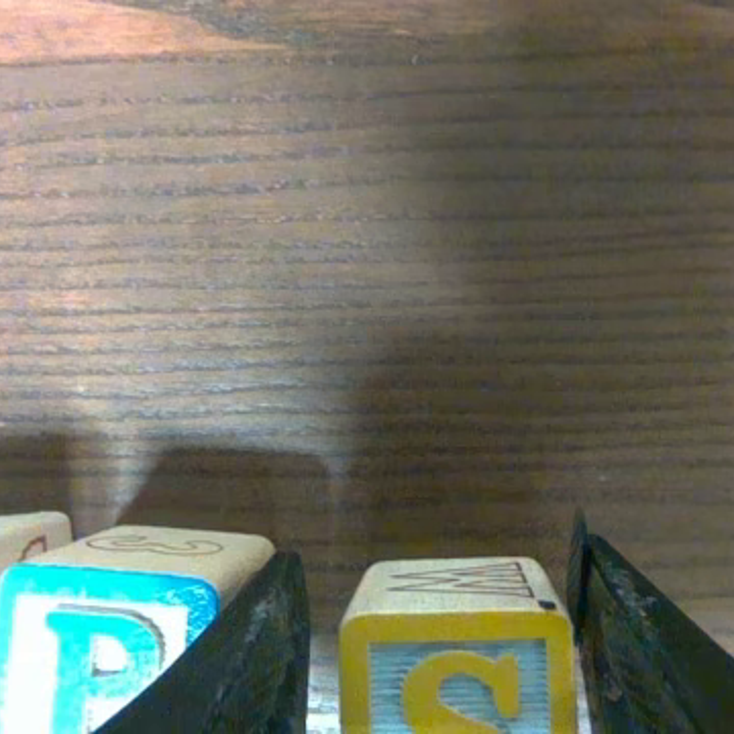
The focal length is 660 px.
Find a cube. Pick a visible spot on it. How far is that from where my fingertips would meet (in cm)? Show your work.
Where the fingertips would meet: at (424, 607), depth ≈ 9.5 cm
Cube: at (457, 631), depth ≈ 7.8 cm
Forward = object depth − fingertip depth = 7.8 − 9.5 = -1.7 cm
Right of the fingertips ≈ 0.4 cm
Down from the fingertips ≈ -0.3 cm
Straight-line distance = √(forward² + right² + down²) = √((-1.7)² + 0.4² + (-0.3)²) = 1.8 cm
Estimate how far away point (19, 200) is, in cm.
12.1
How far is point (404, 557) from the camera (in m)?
0.113
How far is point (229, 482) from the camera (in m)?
0.115
